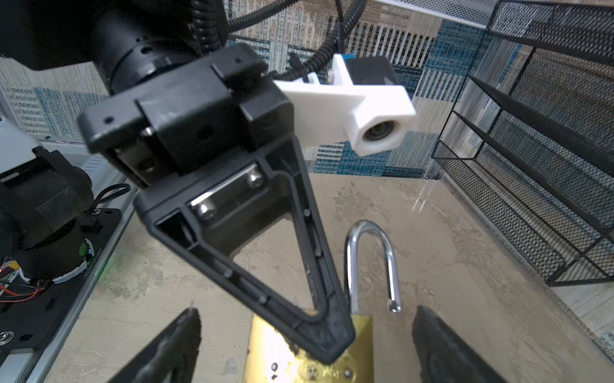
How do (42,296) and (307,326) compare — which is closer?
(307,326)

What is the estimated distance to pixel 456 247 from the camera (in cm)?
49.8

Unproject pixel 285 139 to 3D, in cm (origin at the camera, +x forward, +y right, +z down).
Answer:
(10.1, -0.9, -2.0)

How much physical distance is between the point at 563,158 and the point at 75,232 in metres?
0.774

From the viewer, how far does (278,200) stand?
0.376 feet

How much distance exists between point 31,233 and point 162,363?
29.6cm

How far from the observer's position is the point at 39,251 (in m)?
0.285

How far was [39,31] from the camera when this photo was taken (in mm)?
107

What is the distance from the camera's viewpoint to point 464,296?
0.412 meters

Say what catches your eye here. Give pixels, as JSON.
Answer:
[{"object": "square brass padlock", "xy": [302, 379]}]

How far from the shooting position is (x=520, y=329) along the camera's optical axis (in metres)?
0.383

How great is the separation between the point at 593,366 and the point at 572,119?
0.370 metres

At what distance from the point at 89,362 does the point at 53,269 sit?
117 mm

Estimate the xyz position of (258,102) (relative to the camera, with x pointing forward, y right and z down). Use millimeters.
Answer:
(92, -18, -31)

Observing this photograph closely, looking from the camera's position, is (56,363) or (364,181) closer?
(56,363)

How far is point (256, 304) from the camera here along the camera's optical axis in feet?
0.288

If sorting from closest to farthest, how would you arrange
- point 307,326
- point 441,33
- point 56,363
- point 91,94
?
1. point 307,326
2. point 56,363
3. point 91,94
4. point 441,33

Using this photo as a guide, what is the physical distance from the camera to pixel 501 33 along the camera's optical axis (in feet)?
1.397
